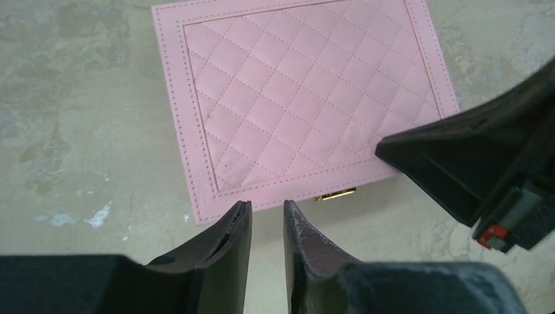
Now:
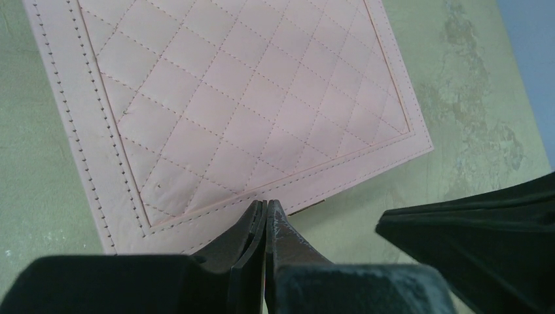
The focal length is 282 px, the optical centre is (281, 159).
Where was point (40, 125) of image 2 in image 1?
[157, 123]
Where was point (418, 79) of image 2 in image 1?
[483, 51]
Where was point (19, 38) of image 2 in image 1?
[144, 65]
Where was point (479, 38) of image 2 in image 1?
out of view
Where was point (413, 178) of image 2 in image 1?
hidden
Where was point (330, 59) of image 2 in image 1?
[356, 53]
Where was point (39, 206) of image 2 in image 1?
[160, 177]
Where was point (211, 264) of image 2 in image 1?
on the gripper
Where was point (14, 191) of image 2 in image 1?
[146, 167]
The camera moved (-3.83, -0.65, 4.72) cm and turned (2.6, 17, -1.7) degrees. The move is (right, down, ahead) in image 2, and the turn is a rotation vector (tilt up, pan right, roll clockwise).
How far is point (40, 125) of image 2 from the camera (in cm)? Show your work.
In image 1: (157, 123)
Lens distortion: small
Without the rotation = (157, 123) rotated by (-2.6, -17, 1.7) degrees = (41, 124)
Shift in x = 41 - 40 = 1 px, too small to triangulate
Depth ~ 20.1 cm
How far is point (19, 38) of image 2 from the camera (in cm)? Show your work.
In image 1: (144, 65)
Lens distortion: small
Without the rotation = (144, 65) rotated by (-2.6, -17, 1.7) degrees = (26, 54)
Shift in y = 54 - 38 = 16 px
Pixels from centre = 54 - 159 = -105 px
Depth = (focal length * move down - pixels from centre * move ahead) / shift = (282 * (-0.65) - (-105) * 4.72) / 16 = (-183.3 - (-495.6)) / 16 = 312.3 / 16 = 19.5 cm
